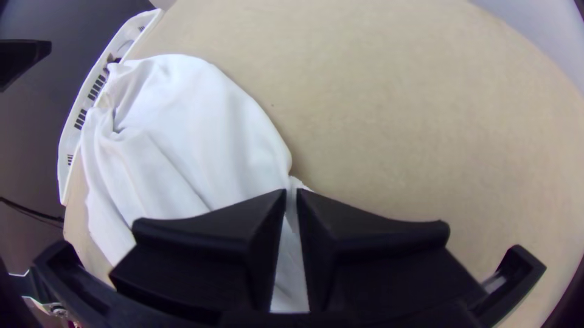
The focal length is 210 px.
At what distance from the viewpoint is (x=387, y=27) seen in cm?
17.1

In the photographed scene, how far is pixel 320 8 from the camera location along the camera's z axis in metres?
0.20

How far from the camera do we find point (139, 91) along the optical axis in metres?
0.18

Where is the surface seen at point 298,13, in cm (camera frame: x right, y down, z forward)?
(0.7, -14.5, 20.8)

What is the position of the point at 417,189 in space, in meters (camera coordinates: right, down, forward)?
(0.084, 0.033, 0.119)

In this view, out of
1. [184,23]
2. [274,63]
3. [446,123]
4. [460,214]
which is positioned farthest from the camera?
[184,23]

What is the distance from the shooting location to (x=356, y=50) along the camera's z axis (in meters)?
0.17

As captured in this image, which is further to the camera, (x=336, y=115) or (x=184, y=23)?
(x=184, y=23)

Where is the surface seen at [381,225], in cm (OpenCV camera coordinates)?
(2.4, 2.4, 5.0)

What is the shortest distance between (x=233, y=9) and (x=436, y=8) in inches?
10.66

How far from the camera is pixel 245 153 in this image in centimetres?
12.8

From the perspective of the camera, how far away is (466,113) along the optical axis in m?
0.12

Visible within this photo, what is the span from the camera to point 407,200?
11.9 cm

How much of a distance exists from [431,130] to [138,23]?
78.2cm

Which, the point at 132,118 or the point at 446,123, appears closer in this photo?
the point at 446,123

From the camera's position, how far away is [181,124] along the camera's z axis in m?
0.15

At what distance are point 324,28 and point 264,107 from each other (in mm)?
103

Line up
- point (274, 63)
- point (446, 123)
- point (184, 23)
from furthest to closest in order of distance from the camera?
point (184, 23)
point (274, 63)
point (446, 123)

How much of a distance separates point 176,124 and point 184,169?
0.127ft

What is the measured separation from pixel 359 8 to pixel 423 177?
18.4 centimetres

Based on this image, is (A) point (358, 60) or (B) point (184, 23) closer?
(A) point (358, 60)

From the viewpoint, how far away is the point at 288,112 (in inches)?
6.47

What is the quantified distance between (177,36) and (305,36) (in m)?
0.23
